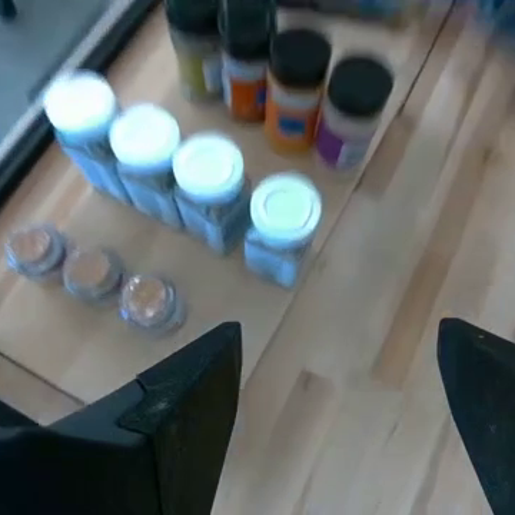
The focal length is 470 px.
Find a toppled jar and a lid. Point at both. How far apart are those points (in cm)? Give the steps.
Toppled jar: at (152, 308), depth ≈ 31.2 cm
Lid: at (301, 49), depth ≈ 32.0 cm
Difference in the image plane ≈ 20.5 cm
Depth difference = 32.0 - 31.2 = 0.8 cm
Straight-line distance = √(difference in the image plane² + depth difference²) = √(20.5² + 0.8²) = 20.5 cm
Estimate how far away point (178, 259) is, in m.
0.384
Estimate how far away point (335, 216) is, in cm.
40.6
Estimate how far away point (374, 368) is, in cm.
41.5
